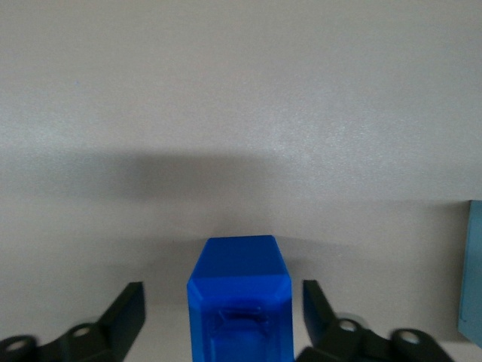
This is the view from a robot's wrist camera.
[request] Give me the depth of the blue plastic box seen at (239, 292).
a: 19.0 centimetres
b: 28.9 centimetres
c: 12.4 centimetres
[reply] c: 12.4 centimetres
